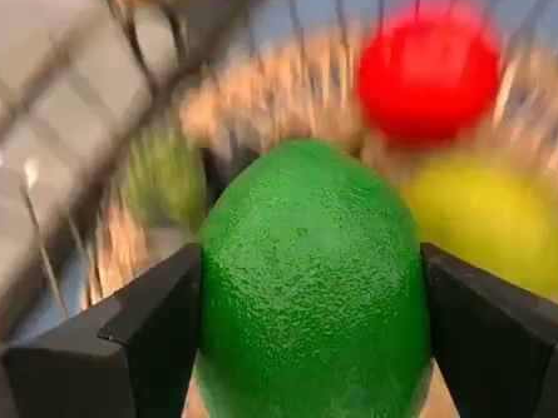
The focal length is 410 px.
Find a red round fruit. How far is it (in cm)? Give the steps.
Location: (429, 75)
Opposite edges: (397, 15), (460, 132)
Span in the image = √((460 - 397)² + (132 - 15)²) = 133 px
Actual span ≈ 7.5 cm
Distance = focal length × actual span / span in the image = 410 × 7.5 / 133 = 23.1 cm
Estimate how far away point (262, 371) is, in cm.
8.3
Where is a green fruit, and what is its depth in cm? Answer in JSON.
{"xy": [315, 344], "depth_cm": 8.1}
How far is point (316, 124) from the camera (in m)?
0.288
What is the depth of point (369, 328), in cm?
8.2
